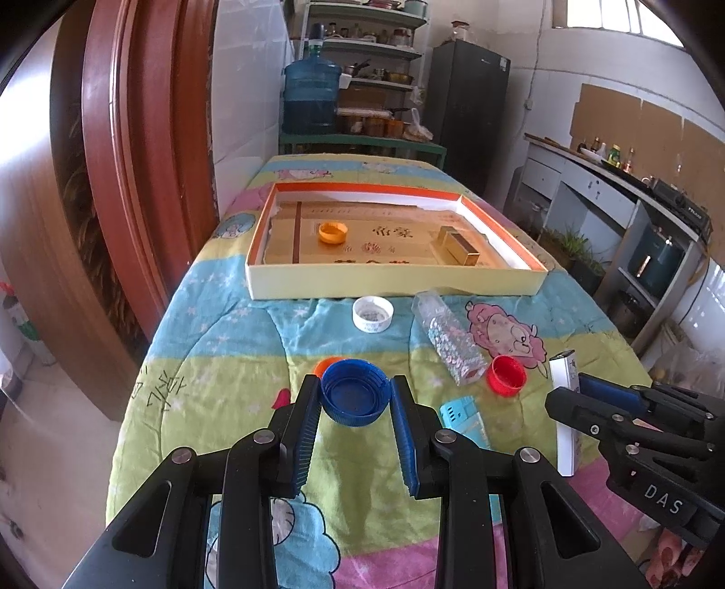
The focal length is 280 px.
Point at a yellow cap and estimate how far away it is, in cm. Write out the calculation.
Location: (333, 232)
Edges: (316, 234), (347, 234)
Size in pixels = 347 − 316 = 31 px
Real size ≈ 3.1 cm
Depth = focal length × real size / size in pixels = 280 × 3.1 / 31 = 28.0 cm
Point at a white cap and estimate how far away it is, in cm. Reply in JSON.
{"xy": [372, 313], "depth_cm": 22.0}
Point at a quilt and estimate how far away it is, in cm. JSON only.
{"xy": [217, 372], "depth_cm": 16.4}
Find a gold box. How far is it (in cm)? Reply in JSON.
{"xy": [458, 247], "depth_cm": 29.5}
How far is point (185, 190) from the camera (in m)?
0.242
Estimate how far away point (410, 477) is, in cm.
6.9
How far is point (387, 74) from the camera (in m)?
1.707
